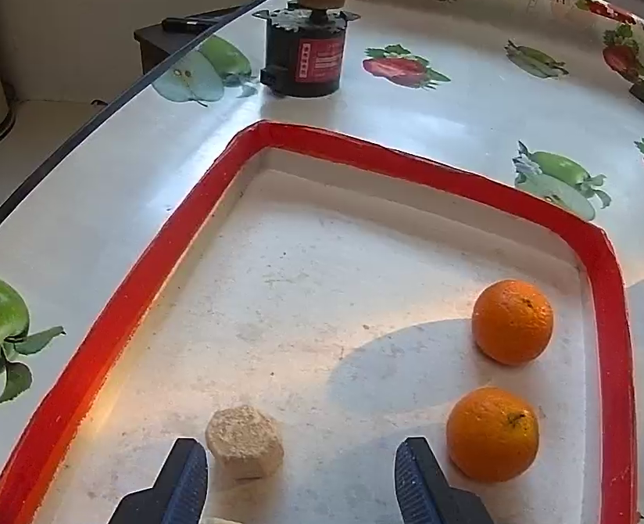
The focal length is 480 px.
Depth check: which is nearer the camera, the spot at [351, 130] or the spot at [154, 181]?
spot at [154, 181]
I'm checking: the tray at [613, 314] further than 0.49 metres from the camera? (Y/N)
N
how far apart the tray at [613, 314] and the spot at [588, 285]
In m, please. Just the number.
0.035
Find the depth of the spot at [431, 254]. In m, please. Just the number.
0.241
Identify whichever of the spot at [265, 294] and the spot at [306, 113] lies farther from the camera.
spot at [306, 113]
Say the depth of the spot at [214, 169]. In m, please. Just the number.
0.225
